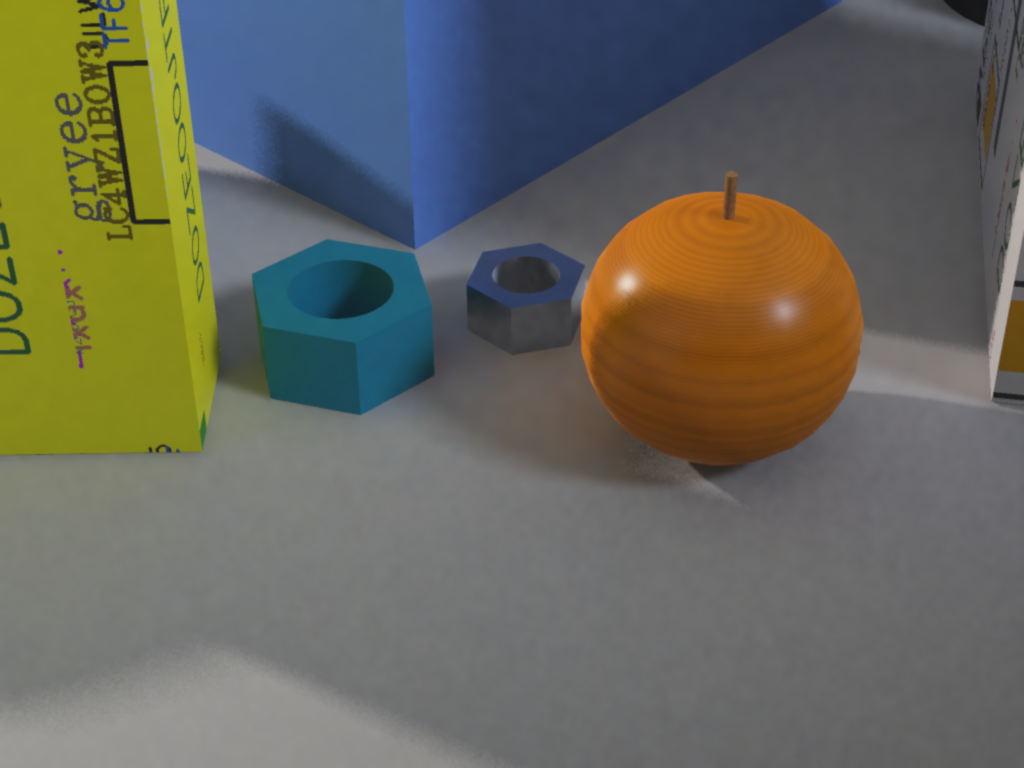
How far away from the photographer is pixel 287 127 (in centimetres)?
48.1

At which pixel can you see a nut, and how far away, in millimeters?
(525,298), 424 millimeters

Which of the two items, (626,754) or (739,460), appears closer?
(626,754)

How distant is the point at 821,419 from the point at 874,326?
67 mm

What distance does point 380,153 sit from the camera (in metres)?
0.46

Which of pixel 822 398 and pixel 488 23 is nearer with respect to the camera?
pixel 822 398

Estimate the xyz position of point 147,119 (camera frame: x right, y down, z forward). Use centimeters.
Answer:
(-7.1, -5.1, 35.1)

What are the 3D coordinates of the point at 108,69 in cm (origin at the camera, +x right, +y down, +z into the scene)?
(-7.7, -6.0, 34.4)

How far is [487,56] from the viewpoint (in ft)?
1.50

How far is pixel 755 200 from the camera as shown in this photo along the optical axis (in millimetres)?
381

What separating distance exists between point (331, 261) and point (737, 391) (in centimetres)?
11.2

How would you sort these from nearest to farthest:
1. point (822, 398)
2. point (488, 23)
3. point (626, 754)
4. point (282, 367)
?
point (626, 754) → point (822, 398) → point (282, 367) → point (488, 23)

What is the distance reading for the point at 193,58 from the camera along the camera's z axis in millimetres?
496

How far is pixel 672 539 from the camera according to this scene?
37.6cm

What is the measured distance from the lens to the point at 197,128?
510 millimetres

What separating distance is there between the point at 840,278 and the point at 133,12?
151mm

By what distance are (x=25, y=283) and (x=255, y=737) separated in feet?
0.36

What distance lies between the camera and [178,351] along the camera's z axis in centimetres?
38.3
